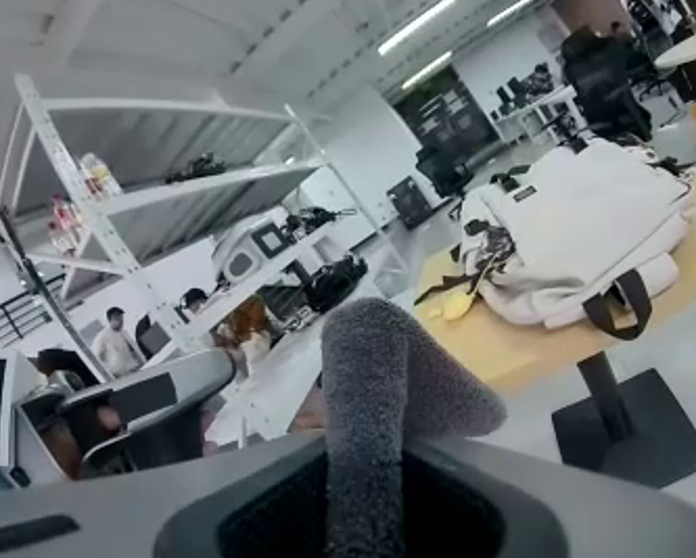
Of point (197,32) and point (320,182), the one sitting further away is point (320,182).
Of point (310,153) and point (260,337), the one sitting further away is point (310,153).
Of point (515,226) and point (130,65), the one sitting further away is point (130,65).
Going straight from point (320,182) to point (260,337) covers fourteen feet.
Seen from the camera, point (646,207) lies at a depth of one foot.
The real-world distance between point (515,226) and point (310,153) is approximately twenty feet.
